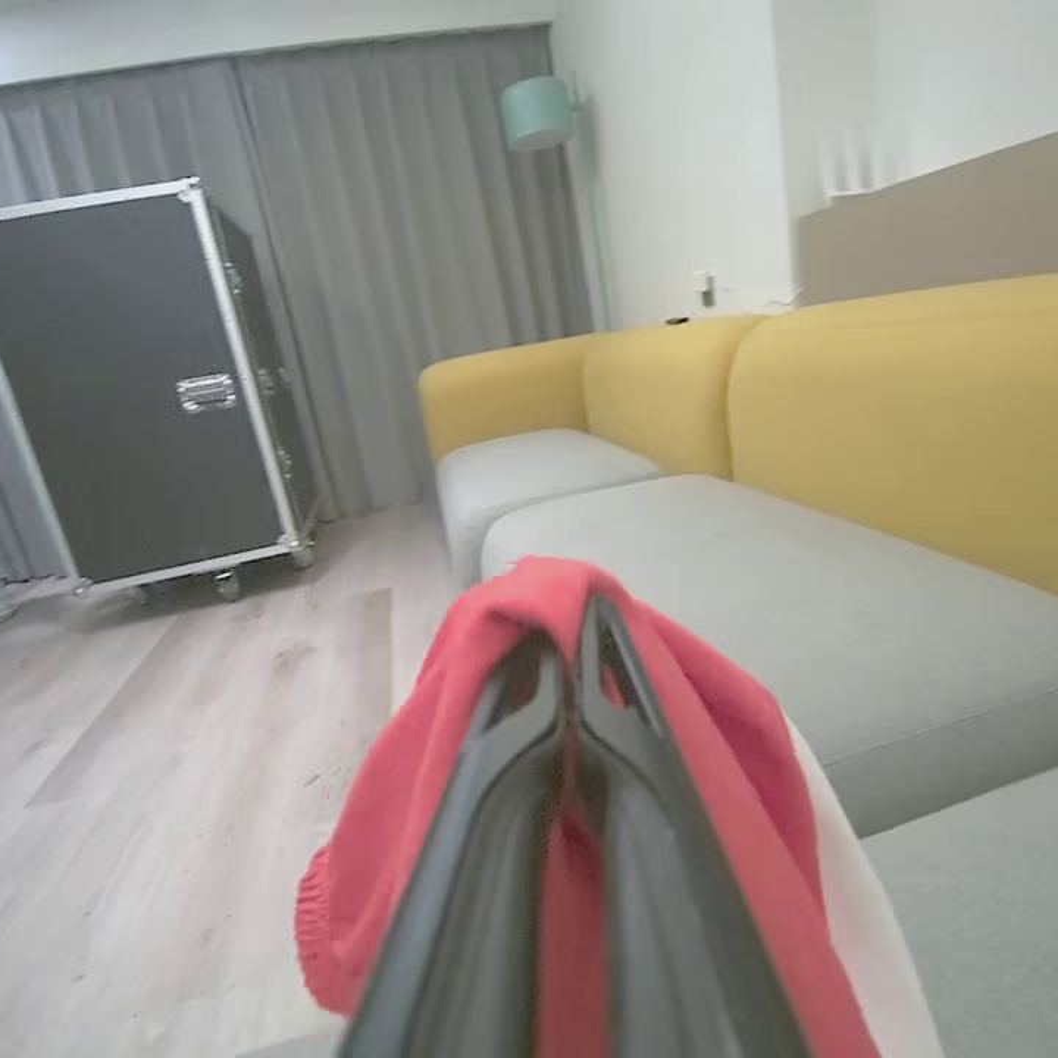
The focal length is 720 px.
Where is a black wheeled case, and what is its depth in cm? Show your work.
Location: (109, 397)
Opposite edges: (73, 198), (195, 575)
Size in the image = sqrt((195 - 73)^2 + (575 - 198)^2) = 396 px
Physical size ≈ 115.4 cm
Distance from the camera = focal length * physical size / size in the image = 720 * 115.4 / 396 = 209.8 cm
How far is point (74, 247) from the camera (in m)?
2.029
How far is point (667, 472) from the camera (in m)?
2.003
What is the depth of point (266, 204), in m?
3.088
